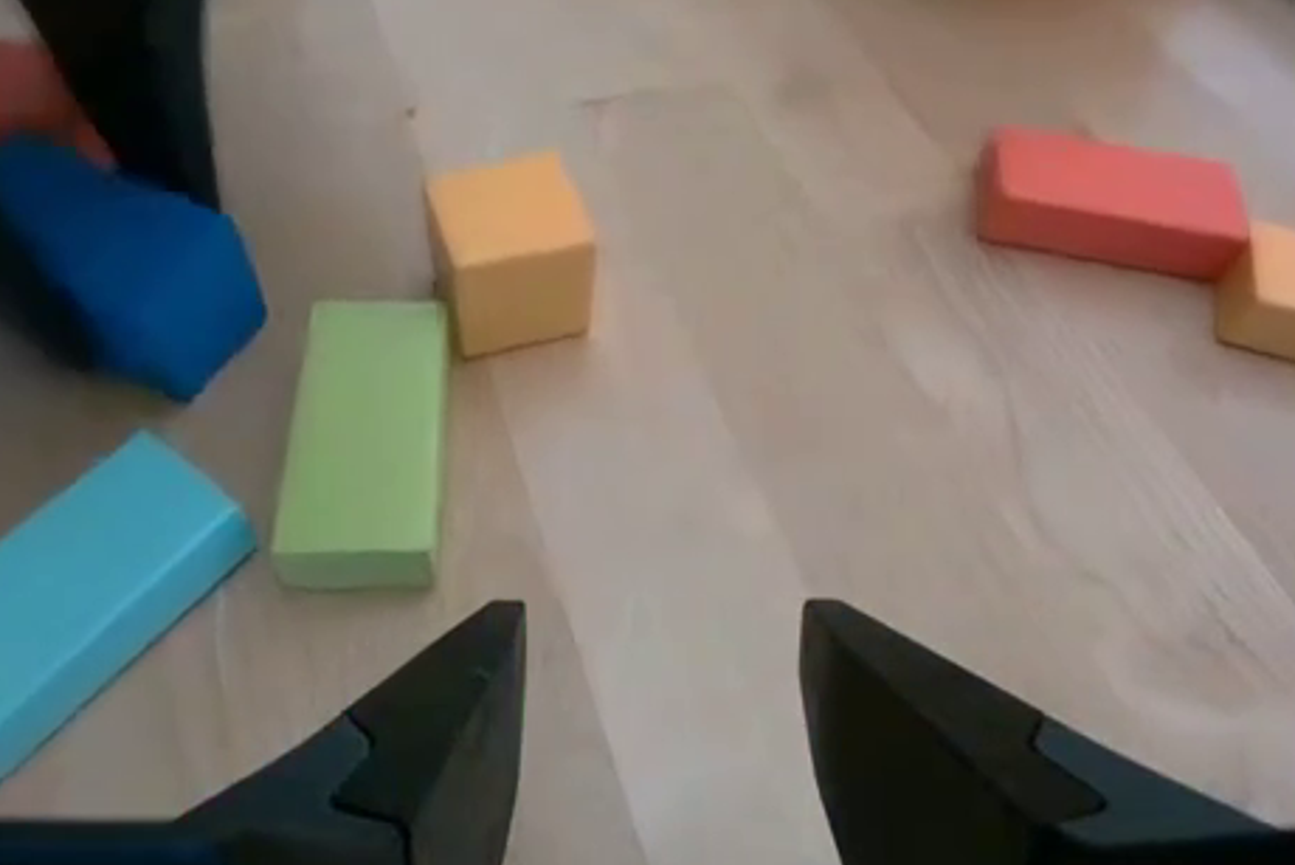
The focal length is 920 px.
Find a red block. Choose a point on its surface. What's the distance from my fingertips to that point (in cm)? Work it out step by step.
Where the fingertips would meet: at (664, 634), depth ≈ 10.9 cm
Red block: at (1088, 201), depth ≈ 22.2 cm
Forward = object depth − fingertip depth = 22.2 − 10.9 = 11.3 cm
Right of the fingertips ≈ 11.4 cm
Down from the fingertips ≈ -8.6 cm
Straight-line distance = √(forward² + right² + down²) = √(11.3² + 11.4² + (-8.6)²) = 18.2 cm
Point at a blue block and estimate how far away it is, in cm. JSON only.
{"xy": [4, 652], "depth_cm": 15.1}
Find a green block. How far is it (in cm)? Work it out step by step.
Location: (356, 539)
Edge pixels: (291, 439), (443, 451)
Span in the image = √((443 − 291)² + (451 − 439)²) = 152 px
True span ≈ 2.9 cm
Distance = focal length × true span / span in the image = 920 × 2.9 / 152 = 17.6 cm
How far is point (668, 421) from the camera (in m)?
0.200
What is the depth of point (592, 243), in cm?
18.9
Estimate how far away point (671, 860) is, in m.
0.151
